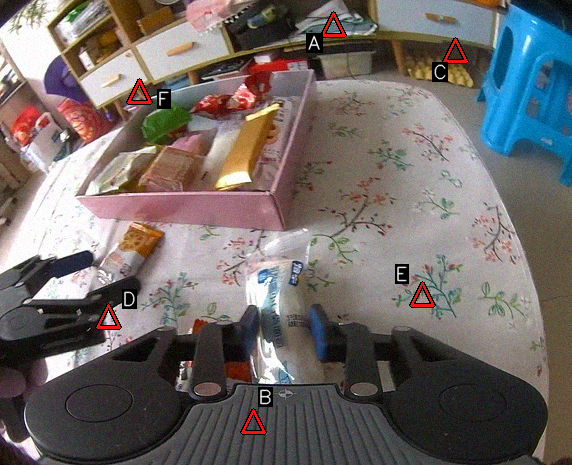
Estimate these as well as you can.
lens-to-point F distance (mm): 921
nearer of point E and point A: point E
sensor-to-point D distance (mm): 200
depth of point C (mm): 798
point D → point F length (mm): 1164
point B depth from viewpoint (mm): 46
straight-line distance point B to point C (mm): 1440
